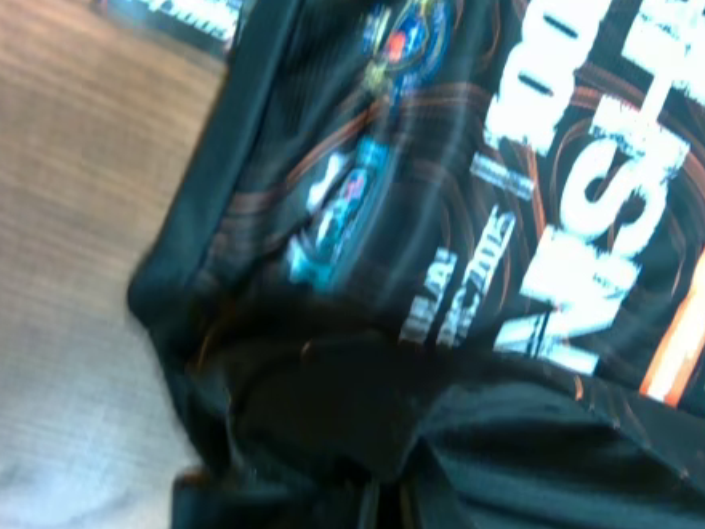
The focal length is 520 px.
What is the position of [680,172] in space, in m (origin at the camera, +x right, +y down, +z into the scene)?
(0.145, -0.041, 0.220)

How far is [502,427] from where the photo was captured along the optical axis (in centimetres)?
21.7

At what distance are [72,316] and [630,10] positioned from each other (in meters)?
0.240

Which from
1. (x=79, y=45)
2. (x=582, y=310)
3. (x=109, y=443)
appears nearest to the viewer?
(x=79, y=45)

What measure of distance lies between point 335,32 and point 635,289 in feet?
0.549

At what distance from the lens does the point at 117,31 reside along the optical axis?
17.0 cm

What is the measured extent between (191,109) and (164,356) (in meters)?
0.086

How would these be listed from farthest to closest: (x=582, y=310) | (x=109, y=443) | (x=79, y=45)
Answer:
(x=582, y=310) → (x=109, y=443) → (x=79, y=45)

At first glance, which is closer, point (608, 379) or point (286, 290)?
point (286, 290)

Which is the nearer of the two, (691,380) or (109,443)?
(109,443)

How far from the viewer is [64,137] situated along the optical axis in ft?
0.566

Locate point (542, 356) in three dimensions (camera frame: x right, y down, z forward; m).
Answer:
(0.083, 0.040, 0.220)

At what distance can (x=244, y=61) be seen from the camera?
0.583 ft

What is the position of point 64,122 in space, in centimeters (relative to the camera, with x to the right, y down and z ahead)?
(-9.1, -4.5, 17.2)

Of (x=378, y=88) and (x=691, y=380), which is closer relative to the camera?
(x=378, y=88)

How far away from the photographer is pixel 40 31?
0.546 feet

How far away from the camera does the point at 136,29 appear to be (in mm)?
171

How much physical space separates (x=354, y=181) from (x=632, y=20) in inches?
5.21

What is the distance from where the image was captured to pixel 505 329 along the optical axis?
0.215m

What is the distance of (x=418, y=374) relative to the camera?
0.197 m

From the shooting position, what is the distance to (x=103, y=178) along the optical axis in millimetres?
177

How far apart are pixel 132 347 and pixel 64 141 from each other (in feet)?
0.234

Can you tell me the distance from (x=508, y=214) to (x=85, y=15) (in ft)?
0.531
